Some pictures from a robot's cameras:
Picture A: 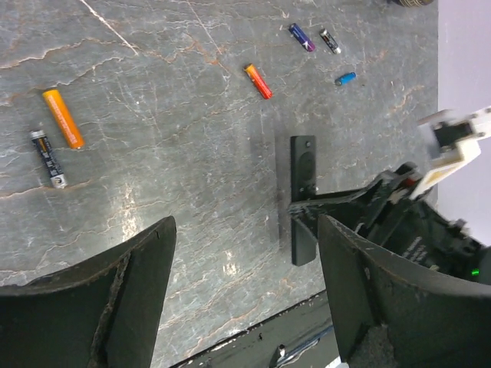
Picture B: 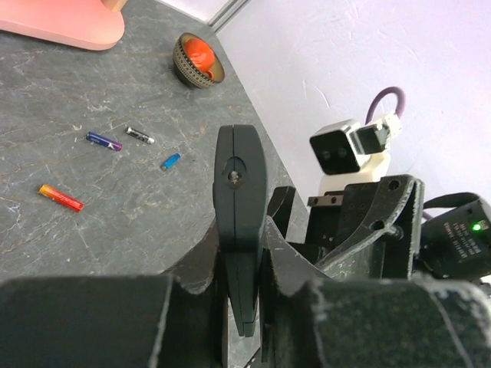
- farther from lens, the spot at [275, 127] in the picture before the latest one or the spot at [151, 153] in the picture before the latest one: the spot at [275, 127] in the picture before the latest one
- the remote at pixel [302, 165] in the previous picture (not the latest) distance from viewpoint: 333 millimeters
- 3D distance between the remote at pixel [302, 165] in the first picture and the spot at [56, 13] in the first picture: 253 millimeters
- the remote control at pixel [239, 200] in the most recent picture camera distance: 75 millimeters
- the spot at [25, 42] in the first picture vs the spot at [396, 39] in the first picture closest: the spot at [25, 42] in the first picture
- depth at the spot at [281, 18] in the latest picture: 782 millimeters
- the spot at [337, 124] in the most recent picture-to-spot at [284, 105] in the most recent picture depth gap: 544 millimeters
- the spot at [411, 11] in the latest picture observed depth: 647 millimeters
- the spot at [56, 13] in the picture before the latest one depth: 218 millimeters
